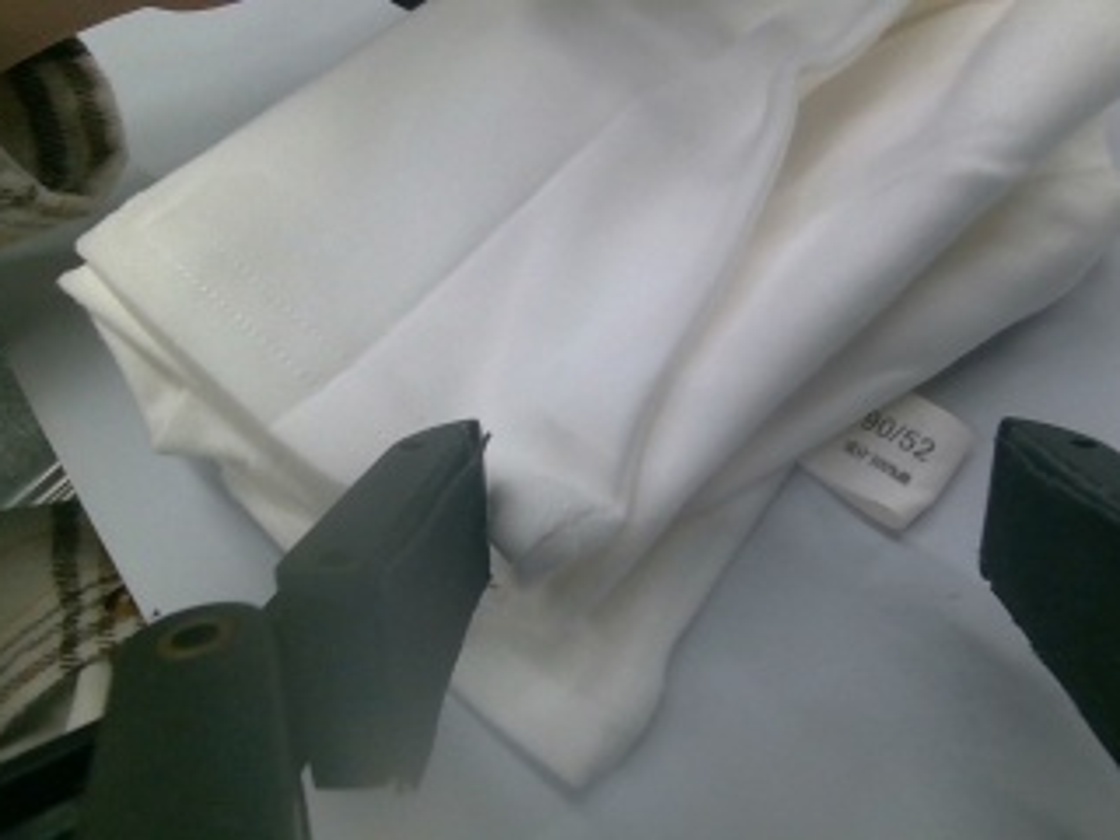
If the small white label at (887,460) were picked up and set down at the cloth at (628,285), it would have traveled across the image to the left.
In this shot, the vertical image direction of the cloth at (628,285) with respect to the small white label at (887,460) is up.
